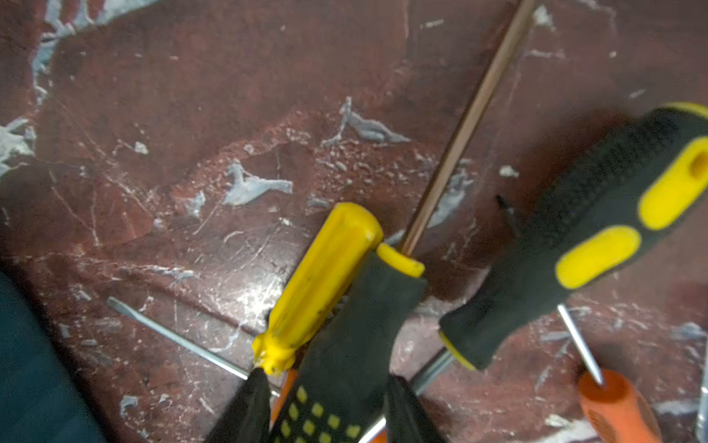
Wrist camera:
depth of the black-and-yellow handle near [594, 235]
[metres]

0.080 meters.

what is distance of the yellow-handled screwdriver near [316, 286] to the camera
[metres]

0.095 meters.

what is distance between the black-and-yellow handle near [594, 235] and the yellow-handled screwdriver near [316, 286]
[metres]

0.075 meters.

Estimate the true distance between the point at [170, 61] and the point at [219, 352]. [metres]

0.106 meters.

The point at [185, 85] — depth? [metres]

0.093 meters.

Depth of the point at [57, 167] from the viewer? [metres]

0.102 meters.

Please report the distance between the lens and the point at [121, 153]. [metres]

0.100 meters.

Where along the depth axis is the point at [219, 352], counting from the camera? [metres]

0.125 meters.

